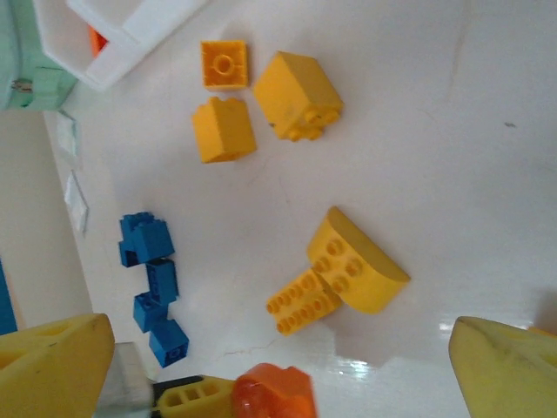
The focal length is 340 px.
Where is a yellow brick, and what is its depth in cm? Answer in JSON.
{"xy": [360, 273], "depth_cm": 18.9}
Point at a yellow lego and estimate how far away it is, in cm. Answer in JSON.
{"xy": [294, 93], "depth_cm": 18.5}
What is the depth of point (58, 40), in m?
0.364
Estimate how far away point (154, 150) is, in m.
0.387
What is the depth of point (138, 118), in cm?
40.4
